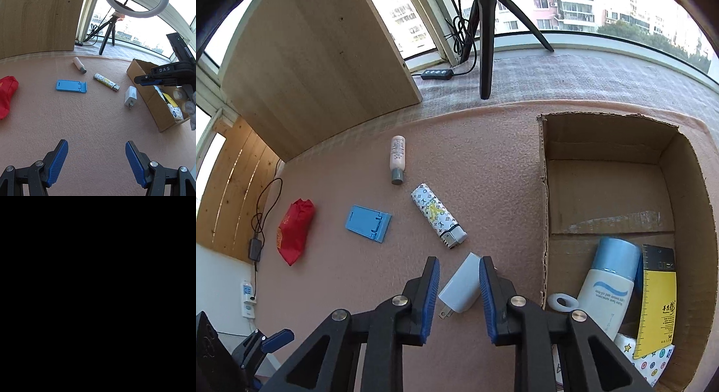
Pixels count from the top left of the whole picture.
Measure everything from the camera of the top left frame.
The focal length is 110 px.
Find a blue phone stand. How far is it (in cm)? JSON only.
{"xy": [71, 85], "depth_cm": 26.9}
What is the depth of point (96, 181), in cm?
17.0
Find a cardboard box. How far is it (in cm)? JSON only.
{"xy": [152, 102], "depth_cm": 29.2}
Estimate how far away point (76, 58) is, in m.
0.319
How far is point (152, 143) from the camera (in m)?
0.248
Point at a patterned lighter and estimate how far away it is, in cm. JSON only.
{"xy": [106, 82], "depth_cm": 30.6}
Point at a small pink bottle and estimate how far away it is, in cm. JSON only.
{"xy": [79, 64], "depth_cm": 30.9}
